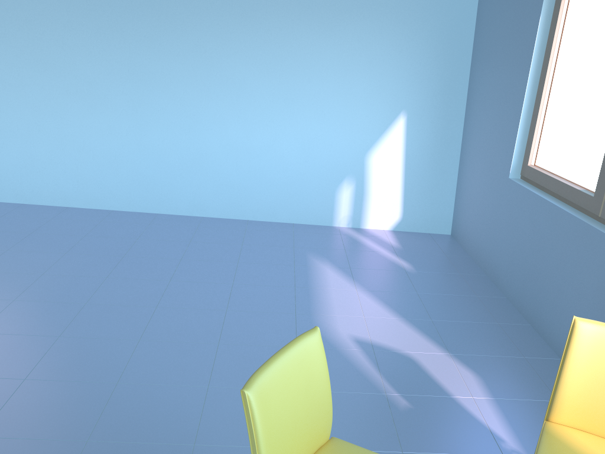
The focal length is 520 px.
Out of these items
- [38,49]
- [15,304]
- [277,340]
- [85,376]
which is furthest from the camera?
[38,49]

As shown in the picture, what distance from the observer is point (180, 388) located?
2242 mm

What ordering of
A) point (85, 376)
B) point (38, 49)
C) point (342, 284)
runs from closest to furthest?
point (85, 376) < point (342, 284) < point (38, 49)

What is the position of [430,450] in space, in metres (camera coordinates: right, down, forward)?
(0.48, 0.85, 1.99)

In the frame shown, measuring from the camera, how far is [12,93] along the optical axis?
423 cm

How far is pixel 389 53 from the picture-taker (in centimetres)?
420

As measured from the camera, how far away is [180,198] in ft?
14.6

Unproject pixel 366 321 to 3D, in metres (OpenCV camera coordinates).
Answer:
(0.35, 0.53, 2.92)

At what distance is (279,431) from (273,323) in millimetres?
1613

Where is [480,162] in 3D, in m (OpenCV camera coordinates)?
(1.33, -0.48, 3.92)

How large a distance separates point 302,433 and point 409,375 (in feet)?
4.06

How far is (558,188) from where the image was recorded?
2.89m

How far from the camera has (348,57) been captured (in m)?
4.19

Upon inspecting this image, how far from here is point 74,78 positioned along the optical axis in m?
4.18

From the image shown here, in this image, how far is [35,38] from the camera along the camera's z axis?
4.09 meters

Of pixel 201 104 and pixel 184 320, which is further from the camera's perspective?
pixel 201 104

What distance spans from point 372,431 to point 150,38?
340 centimetres

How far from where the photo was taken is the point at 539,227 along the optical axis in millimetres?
2977

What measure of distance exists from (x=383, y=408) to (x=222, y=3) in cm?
327

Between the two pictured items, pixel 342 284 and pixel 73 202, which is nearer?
pixel 342 284

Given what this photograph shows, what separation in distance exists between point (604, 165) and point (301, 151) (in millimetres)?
2352

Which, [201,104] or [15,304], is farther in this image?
[201,104]

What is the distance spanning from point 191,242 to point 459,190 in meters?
2.21
